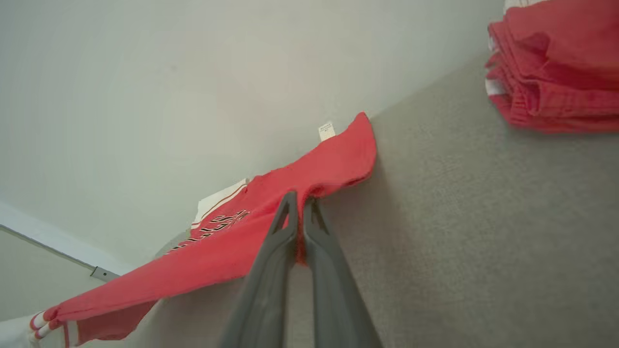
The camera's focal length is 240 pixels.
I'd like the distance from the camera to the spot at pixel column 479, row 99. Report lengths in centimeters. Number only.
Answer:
21.3
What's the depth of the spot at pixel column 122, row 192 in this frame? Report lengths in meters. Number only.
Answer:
0.678
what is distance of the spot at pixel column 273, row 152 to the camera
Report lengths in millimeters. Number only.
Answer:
556
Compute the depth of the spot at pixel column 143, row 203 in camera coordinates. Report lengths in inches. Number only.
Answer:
27.7
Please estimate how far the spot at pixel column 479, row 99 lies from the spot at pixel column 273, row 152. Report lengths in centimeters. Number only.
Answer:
41.9
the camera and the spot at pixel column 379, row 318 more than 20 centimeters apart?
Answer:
no
